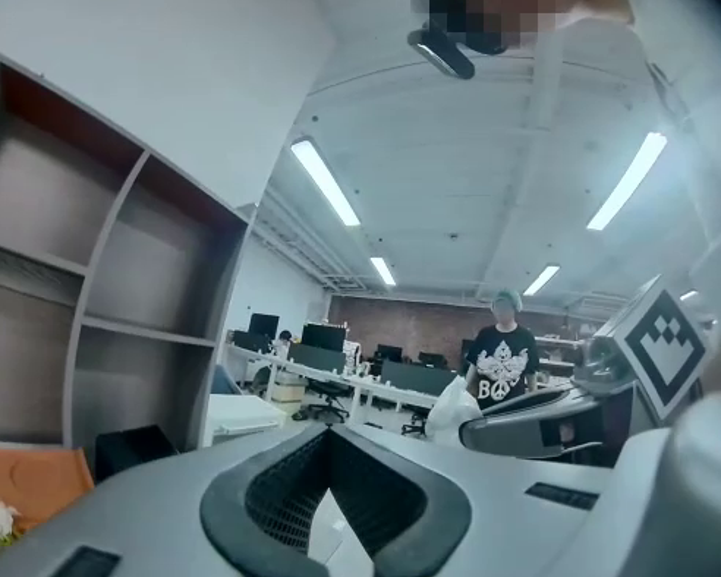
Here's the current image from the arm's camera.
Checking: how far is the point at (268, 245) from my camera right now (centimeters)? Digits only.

396.2

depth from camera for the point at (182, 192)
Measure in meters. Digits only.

0.341

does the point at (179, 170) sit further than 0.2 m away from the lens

yes

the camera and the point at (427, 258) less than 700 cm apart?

yes

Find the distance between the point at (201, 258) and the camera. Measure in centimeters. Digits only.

45.9

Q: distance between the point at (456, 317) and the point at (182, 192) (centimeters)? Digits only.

494.9

